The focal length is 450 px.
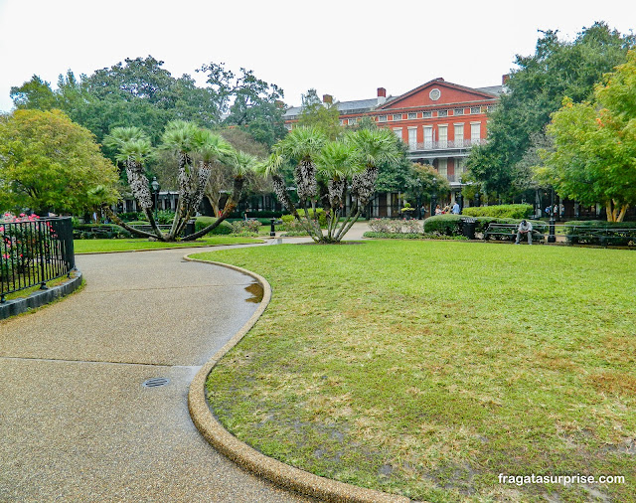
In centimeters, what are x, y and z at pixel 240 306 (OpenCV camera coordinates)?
(-124, 89, 729)

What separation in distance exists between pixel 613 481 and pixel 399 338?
264 cm

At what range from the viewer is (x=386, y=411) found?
3303 mm

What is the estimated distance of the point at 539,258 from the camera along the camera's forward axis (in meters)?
11.8

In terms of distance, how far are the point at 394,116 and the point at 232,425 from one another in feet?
185

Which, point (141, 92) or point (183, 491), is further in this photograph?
point (141, 92)

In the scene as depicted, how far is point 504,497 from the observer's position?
235 centimetres

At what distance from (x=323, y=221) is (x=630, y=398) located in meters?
25.6

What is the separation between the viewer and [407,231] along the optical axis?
72.8 feet

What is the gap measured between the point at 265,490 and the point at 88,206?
93.5 feet

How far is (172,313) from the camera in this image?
268 inches

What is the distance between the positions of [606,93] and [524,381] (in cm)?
1661

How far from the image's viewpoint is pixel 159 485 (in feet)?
8.50

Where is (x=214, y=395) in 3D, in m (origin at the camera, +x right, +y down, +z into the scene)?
(-0.85, 1.18, 3.72)

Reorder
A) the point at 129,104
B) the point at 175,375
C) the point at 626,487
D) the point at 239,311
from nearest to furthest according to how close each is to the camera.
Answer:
the point at 626,487
the point at 175,375
the point at 239,311
the point at 129,104

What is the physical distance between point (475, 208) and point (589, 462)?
83.7 ft

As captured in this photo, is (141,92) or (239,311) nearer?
(239,311)

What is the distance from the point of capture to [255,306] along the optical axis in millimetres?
7242

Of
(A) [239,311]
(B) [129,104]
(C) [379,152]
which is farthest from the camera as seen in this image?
(B) [129,104]

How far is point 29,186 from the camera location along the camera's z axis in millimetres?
25016

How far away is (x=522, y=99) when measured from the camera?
38.3m

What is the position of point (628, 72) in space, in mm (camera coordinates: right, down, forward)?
(10689, -6174, 15578)

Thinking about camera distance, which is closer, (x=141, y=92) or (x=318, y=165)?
(x=318, y=165)
